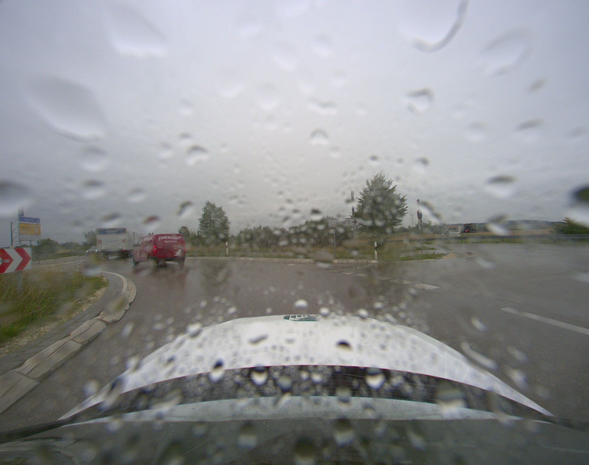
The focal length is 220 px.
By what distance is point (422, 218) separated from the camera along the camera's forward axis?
13422 millimetres

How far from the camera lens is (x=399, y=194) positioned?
58.1 feet

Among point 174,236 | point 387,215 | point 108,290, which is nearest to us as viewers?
point 108,290

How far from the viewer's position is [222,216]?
92.6 feet

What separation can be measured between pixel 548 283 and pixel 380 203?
12785 mm

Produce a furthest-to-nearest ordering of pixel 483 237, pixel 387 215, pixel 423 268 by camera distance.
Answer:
pixel 483 237
pixel 387 215
pixel 423 268

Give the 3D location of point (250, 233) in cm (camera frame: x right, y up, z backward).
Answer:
(-580, -34, -2634)

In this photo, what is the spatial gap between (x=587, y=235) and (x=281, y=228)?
1038 inches

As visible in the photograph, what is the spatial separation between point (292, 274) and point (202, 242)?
37431 millimetres

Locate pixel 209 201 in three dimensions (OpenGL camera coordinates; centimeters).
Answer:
(-1124, 369, -2768)

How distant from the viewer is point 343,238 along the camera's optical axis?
22.4m

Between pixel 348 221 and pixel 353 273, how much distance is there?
5.01 m

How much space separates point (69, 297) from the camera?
5281 mm

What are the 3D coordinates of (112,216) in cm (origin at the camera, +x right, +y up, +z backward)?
(-2040, 157, -2418)

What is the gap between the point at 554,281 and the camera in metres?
5.91

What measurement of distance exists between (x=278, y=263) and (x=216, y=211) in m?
18.7

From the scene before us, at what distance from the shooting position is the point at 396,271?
820cm

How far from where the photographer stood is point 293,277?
25.7 feet

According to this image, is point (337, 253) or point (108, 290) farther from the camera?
point (337, 253)

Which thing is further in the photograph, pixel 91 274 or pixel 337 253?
pixel 337 253

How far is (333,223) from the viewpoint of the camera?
12775 millimetres

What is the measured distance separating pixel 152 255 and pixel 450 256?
1739cm
